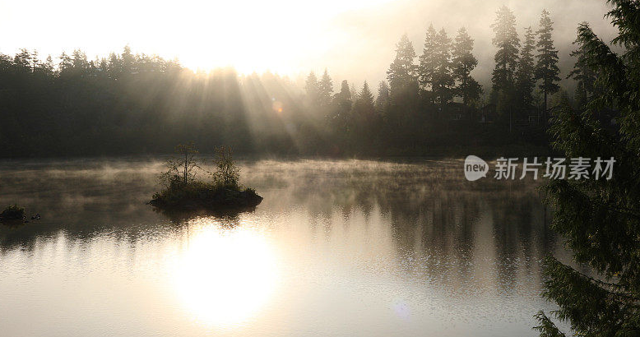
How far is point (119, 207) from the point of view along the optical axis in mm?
44819

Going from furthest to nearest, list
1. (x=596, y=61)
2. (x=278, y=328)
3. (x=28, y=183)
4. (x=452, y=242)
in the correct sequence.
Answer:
(x=28, y=183), (x=452, y=242), (x=278, y=328), (x=596, y=61)

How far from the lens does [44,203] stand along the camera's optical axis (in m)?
47.6

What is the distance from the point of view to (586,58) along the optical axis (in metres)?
11.7

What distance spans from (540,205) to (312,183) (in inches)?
1092

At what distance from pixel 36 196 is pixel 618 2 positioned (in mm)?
55656

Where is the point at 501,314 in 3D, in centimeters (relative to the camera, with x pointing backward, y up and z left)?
(-1826, -543, -674)

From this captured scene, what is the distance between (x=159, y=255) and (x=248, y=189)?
22.4 m

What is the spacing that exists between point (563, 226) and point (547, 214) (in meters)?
31.4

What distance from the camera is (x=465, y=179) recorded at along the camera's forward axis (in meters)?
68.5

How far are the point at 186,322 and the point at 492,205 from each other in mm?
34802

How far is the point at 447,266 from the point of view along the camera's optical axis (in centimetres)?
2471

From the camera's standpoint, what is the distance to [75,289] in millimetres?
21345

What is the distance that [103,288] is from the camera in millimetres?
21632

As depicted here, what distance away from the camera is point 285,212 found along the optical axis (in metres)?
42.5

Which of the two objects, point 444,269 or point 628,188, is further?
point 444,269

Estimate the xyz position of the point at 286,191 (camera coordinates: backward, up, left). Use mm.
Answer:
(-56142, -2687, 3820)

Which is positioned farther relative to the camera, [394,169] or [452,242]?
[394,169]

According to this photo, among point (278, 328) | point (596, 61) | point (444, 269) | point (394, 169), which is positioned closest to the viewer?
point (596, 61)

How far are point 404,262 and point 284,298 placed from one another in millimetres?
7759

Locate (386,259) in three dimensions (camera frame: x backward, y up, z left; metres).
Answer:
(-26.25, -4.86, -3.54)

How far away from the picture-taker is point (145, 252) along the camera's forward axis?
91.8 ft
